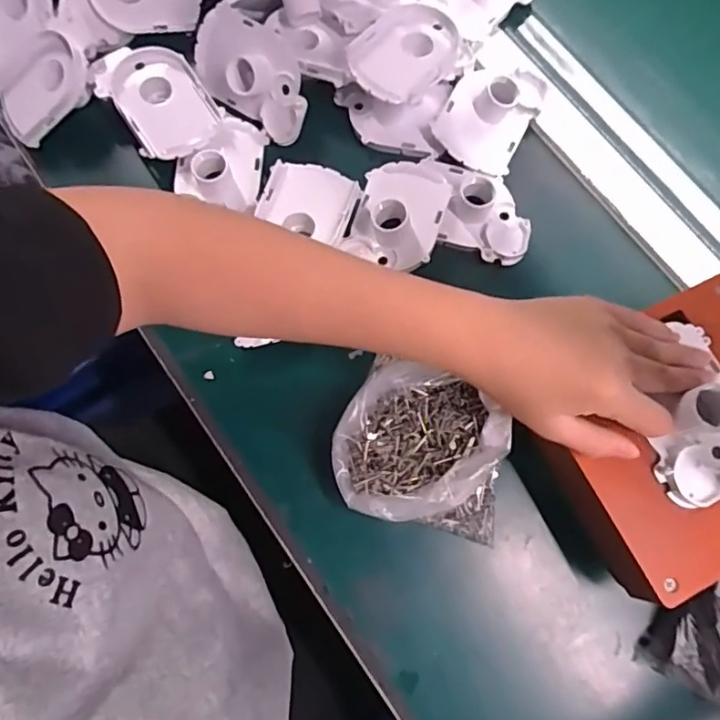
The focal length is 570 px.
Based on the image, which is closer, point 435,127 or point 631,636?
point 631,636

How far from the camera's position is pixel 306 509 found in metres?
0.390

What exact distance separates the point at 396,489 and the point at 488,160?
0.878 ft

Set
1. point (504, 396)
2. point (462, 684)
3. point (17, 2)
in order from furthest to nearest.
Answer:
point (17, 2), point (462, 684), point (504, 396)

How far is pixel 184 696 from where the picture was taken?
277mm

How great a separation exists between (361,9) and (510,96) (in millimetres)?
146

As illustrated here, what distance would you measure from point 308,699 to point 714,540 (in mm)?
417

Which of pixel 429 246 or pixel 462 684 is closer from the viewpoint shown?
pixel 462 684

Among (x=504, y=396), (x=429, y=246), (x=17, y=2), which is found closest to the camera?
(x=504, y=396)

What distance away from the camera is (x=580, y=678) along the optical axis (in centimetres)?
35.7

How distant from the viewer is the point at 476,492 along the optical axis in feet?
1.194

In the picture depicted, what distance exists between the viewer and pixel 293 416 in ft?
1.334

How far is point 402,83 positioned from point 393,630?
15.47 inches

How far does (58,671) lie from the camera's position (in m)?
0.244

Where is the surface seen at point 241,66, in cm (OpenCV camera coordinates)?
(-8.6, -21.6, 42.8)

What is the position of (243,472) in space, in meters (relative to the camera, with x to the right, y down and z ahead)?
(-0.079, 0.079, 0.397)

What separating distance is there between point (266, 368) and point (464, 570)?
0.638 feet

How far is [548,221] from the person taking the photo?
0.444 metres

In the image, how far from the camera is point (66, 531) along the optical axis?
266 mm

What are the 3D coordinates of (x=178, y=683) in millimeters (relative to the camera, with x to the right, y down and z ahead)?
(-90, 161, 284)

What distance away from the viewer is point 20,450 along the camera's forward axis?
0.272 metres

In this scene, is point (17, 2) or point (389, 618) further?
point (17, 2)

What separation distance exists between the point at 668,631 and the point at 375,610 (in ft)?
0.613
